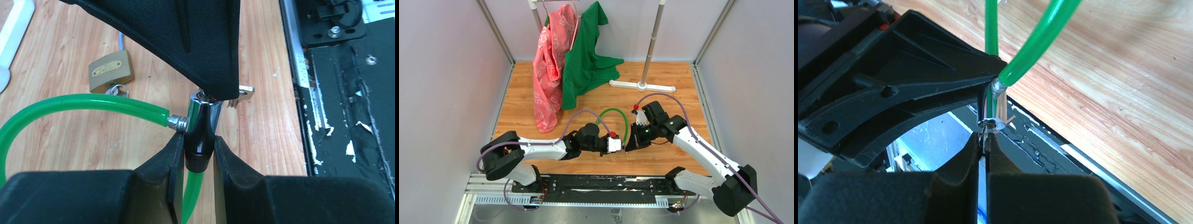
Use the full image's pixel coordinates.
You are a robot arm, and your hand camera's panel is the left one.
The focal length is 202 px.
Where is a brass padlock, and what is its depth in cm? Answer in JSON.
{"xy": [111, 71], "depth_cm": 29.0}
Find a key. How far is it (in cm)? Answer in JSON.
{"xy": [243, 91], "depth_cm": 11.8}
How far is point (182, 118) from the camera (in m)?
0.133
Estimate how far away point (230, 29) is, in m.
0.090
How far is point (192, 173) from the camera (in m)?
0.148
